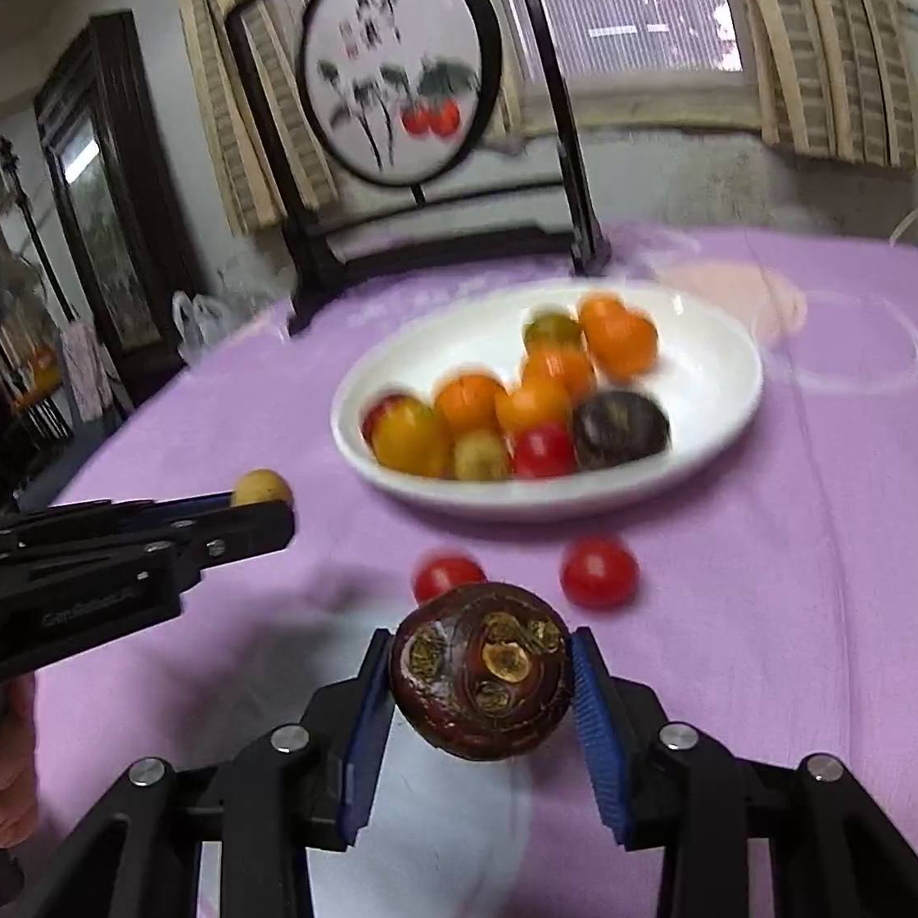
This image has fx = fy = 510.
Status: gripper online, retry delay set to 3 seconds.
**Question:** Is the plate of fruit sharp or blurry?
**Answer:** slightly blurry

**Question:** From where this photo was taken, how far away is the bowl at (723, 349), in cm? Digits only.
**Answer:** 27.3

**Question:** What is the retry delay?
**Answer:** 3 seconds

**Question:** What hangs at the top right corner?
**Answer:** a striped curtain

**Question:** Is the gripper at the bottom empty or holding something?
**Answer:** holding something

**Question:** Any idea how wide the dark purple fruit at (481, 671) is, in cm? Digits only.
**Answer:** 3.9

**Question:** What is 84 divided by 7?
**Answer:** 12

**Question:** In the actual world, the white printed circle at (410, 864) is how far from the yellow fruit at (260, 486), in cm? Digits only.
**Answer:** 14.1

